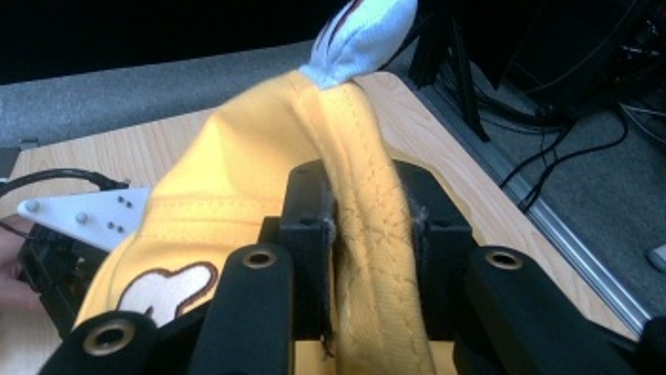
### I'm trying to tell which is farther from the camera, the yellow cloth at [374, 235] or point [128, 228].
Point [128, 228]

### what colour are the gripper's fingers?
black

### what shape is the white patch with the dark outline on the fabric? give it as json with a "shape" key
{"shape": "bone-like"}

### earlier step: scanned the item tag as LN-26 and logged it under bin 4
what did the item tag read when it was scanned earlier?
the item tag read LN-26.

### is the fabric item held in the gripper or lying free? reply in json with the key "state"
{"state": "held in the gripper"}

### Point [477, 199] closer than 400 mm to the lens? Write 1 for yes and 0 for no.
0

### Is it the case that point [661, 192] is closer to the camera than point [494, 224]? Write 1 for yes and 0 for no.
0

